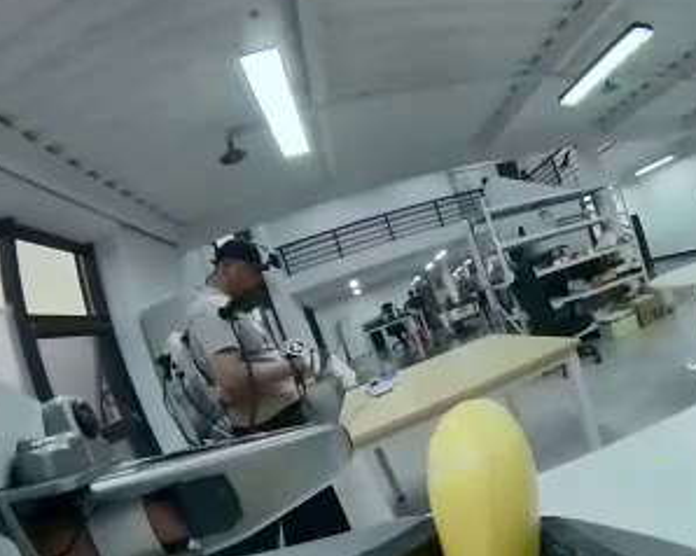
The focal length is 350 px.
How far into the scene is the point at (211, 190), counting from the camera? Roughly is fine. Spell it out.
three hundred thirty-nine centimetres
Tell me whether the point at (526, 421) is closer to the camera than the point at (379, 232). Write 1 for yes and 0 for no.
1
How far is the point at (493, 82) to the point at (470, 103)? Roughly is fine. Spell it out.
thirty-five centimetres
